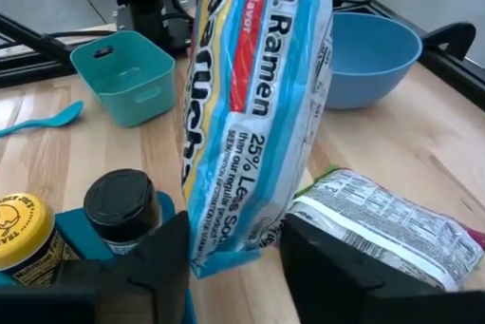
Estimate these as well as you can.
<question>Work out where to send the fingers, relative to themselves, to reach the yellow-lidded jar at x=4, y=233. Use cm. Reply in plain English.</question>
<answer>Roughly 12.6 centimetres left, 3.8 centimetres down and 5.5 centimetres forward.</answer>
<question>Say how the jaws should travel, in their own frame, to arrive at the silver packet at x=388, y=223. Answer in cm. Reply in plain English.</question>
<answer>In the end effector's own frame, reaching the silver packet at x=388, y=223 takes a move of 12.2 centimetres right, 5.9 centimetres down and 10.3 centimetres forward.</answer>
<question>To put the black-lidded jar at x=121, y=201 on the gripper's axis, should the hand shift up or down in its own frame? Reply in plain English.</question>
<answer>In the tool frame, pointing straight at the black-lidded jar at x=121, y=201 requires the gripper to move down.</answer>
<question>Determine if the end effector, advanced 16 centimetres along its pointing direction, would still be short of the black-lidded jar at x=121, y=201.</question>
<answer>Nope.</answer>
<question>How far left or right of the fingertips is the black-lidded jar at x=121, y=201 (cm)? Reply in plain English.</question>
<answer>6.3 centimetres left to line up with the black-lidded jar at x=121, y=201.</answer>
